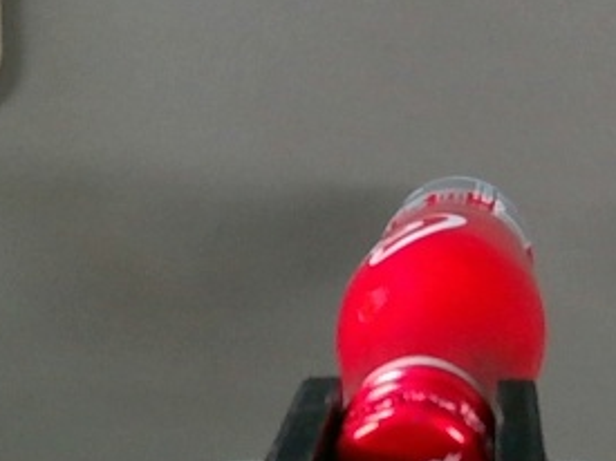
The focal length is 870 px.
So how far away from us is point (334, 253) in this picture?
18.5 inches

Is it point (68, 397) or the coke bottle at (431, 323) that's closer to the camera?
the coke bottle at (431, 323)

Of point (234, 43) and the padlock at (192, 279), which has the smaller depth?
I can't see the padlock here.

Where along the depth axis is point (408, 77), counting from the camera?
17.2 inches

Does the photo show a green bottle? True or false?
false

